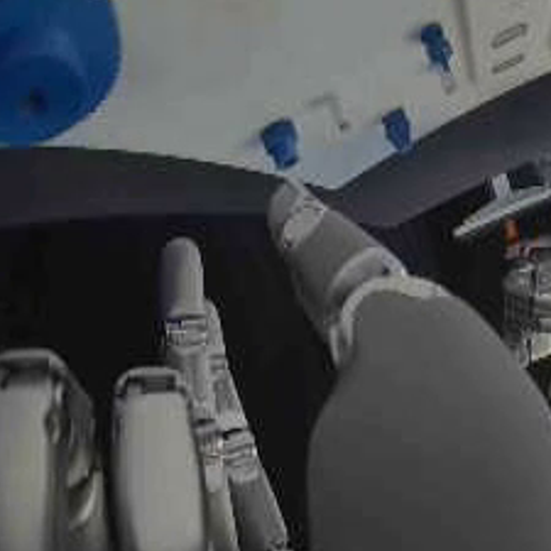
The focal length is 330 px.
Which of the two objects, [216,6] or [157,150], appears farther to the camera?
[157,150]

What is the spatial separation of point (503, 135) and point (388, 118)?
9.61 inches

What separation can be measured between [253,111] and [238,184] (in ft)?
0.324

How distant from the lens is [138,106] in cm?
14.8

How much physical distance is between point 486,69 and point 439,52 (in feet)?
0.230

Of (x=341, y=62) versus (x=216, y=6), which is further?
(x=341, y=62)

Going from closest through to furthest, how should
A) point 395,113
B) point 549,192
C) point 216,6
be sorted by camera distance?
point 216,6, point 395,113, point 549,192

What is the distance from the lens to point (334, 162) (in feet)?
0.984

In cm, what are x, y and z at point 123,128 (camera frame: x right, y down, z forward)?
(-7.6, -6.2, 15.6)

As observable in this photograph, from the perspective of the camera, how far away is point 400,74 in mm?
199

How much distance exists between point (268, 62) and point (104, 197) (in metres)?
0.132

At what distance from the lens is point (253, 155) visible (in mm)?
238

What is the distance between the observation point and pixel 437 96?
0.776 feet

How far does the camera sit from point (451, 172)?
466mm

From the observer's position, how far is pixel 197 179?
25.1 cm

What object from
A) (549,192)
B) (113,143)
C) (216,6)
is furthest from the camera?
(549,192)

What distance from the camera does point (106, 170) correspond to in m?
0.189

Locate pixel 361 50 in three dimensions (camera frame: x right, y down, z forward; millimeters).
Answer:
(45, -102, 169)

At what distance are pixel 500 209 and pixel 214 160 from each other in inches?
61.43

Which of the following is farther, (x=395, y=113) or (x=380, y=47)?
(x=395, y=113)

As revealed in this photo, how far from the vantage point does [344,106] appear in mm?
219

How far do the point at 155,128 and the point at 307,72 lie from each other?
0.275 feet

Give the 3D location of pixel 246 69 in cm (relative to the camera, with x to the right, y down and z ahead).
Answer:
(-1.5, -8.2, 15.7)
